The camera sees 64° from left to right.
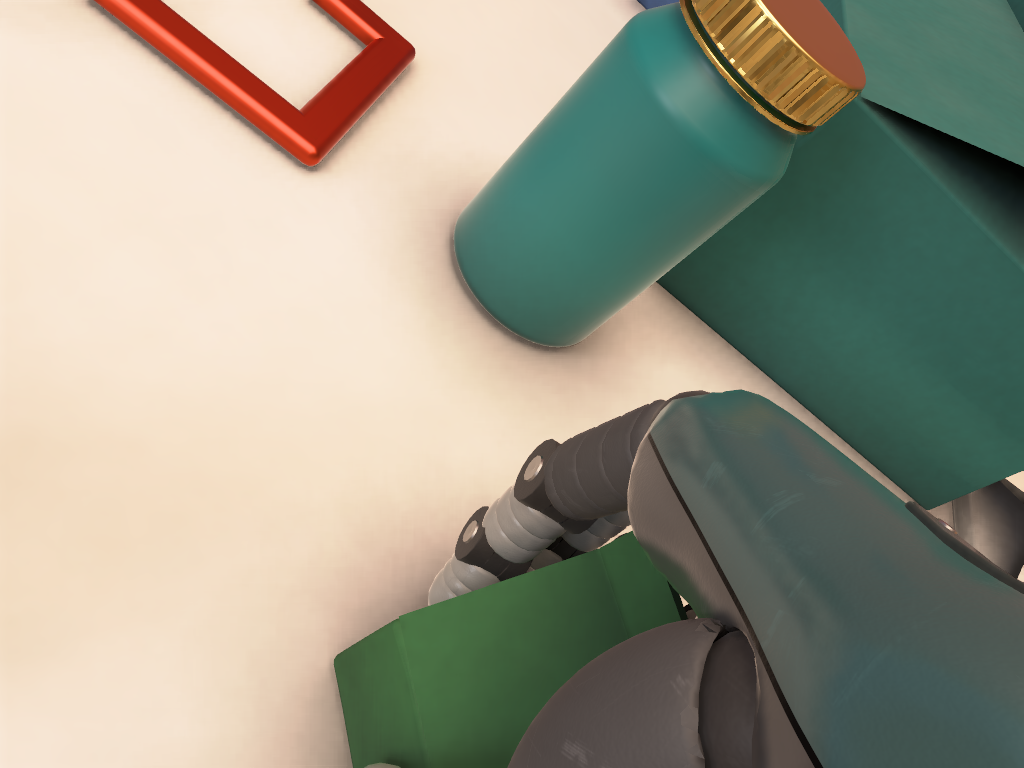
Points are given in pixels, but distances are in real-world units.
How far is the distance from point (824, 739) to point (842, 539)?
25mm

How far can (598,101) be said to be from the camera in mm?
238

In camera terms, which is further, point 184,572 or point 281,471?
point 281,471

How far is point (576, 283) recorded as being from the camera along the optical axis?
267 mm

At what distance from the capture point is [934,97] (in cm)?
31.9

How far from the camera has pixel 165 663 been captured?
17.1cm

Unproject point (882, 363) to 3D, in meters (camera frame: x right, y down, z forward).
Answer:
(0.165, -0.009, 0.366)

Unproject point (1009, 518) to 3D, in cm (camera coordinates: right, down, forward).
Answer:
(25.8, 7.0, 42.8)

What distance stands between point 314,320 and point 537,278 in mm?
74

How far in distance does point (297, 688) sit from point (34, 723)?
0.05 metres

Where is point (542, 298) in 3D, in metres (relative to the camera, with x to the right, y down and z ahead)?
(0.010, -0.028, 0.274)

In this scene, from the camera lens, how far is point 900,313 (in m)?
0.35

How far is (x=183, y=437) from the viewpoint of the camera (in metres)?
0.20

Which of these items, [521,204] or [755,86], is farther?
[521,204]

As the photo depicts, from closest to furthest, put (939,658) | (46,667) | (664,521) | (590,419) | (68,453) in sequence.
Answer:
(939,658), (664,521), (46,667), (68,453), (590,419)

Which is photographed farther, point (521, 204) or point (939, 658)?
point (521, 204)

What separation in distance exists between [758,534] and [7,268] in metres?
0.18

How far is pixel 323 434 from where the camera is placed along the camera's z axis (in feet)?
0.73

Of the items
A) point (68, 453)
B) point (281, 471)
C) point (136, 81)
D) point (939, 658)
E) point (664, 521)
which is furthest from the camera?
point (136, 81)

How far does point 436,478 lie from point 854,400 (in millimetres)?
234

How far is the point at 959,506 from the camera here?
1.425ft

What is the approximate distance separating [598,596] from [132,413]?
0.380 feet

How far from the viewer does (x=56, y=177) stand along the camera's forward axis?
8.38 inches
